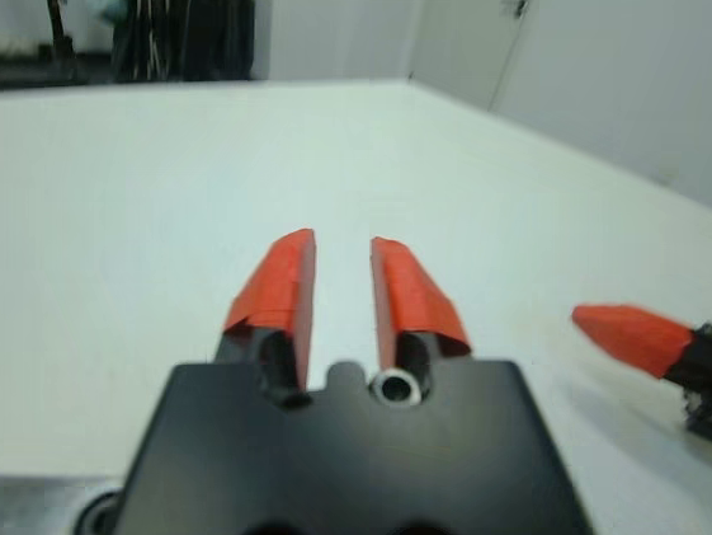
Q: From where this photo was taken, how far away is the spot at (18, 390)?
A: Maybe 16.9 centimetres.
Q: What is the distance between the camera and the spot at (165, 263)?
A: About 25.9 centimetres from the camera.
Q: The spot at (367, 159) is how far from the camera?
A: That's 48.5 centimetres.
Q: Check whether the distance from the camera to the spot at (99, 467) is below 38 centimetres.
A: yes
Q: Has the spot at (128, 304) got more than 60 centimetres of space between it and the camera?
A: no
